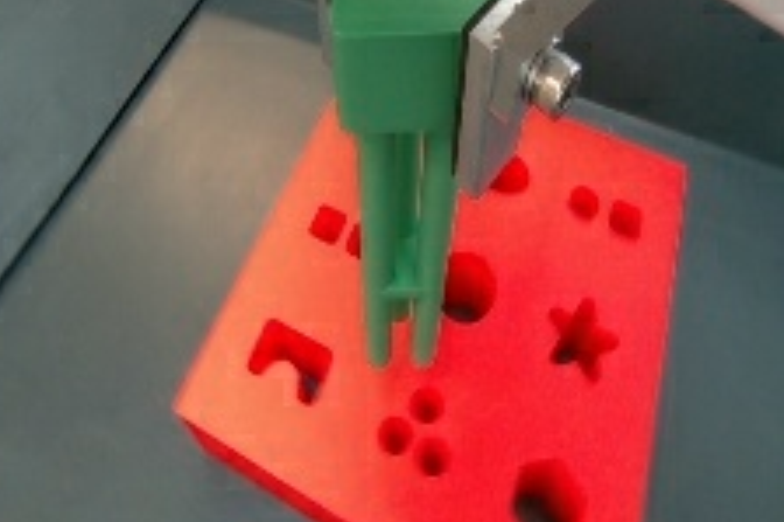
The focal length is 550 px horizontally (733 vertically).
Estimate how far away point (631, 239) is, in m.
0.332
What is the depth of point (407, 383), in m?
0.285
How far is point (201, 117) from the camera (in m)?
0.439
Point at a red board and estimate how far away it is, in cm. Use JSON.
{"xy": [505, 478], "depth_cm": 26.3}
